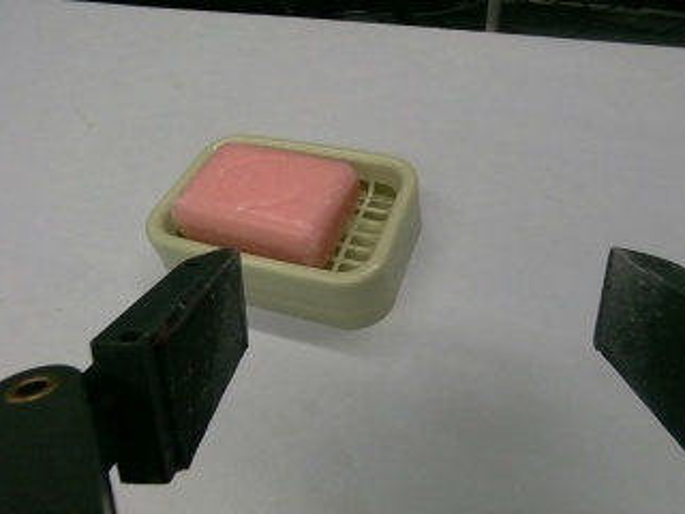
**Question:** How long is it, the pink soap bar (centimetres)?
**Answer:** 7.8

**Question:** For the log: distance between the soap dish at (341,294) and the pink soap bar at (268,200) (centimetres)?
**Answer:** 5.4

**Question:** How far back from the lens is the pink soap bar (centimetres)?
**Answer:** 20.8

